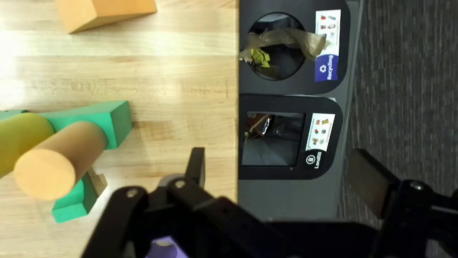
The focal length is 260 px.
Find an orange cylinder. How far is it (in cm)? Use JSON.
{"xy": [51, 167], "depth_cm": 17.7}
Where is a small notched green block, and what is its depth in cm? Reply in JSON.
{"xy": [73, 205], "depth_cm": 30.7}
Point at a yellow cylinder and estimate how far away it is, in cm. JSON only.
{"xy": [26, 129], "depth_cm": 21.1}
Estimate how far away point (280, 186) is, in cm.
150.6
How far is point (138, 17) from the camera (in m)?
0.299
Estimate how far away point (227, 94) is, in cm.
33.6
